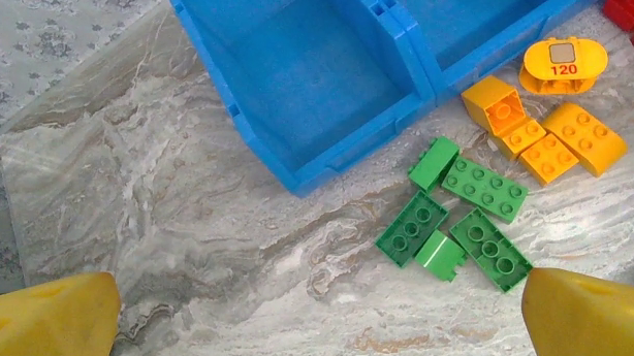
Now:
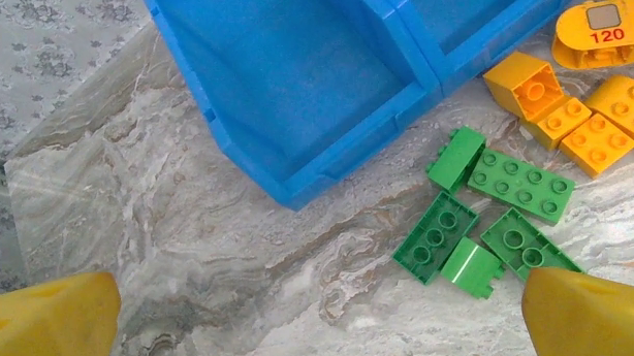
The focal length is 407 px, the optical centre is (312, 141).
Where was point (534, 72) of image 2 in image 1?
[503, 96]
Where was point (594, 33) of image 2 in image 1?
[553, 66]
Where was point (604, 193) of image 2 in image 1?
[550, 199]
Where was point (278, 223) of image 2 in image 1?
[272, 209]
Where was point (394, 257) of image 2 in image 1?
[376, 244]
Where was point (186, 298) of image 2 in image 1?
[184, 273]
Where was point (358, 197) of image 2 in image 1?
[346, 191]
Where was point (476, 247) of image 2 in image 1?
[445, 238]
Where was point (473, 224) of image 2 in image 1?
[444, 219]
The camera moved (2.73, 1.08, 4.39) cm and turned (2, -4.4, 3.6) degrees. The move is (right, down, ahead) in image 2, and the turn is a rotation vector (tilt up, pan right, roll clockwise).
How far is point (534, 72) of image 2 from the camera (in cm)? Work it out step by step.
Same point in image 1: (503, 96)
Lens distortion: small
With the camera's turn undone = (503, 96) rotated by (-2, 4.4, -3.6) degrees = (539, 95)
Parallax in y = 95 - 72 = 23 px
Pixels from centre = 95 - 141 = -46 px
Depth = (focal length * move down - pixels from centre * move ahead) / parallax = (407 * 1.08 - (-46) * 4.39) / 23 = (439.56 - (-201.94)) / 23 = 641.5 / 23 = 27.9 cm
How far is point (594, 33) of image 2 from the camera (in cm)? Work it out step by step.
Same point in image 1: (553, 66)
Lens distortion: small
With the camera's turn undone = (553, 66) rotated by (-2, 4.4, -3.6) degrees = (590, 61)
Parallax in y = 61 - 33 = 28 px
Pixels from centre = 61 - 141 = -80 px
Depth = (focal length * move down - pixels from centre * move ahead) / parallax = (407 * 1.08 - (-80) * 4.39) / 28 = (439.56 - (-351.2)) / 28 = 790.76 / 28 = 28.2 cm
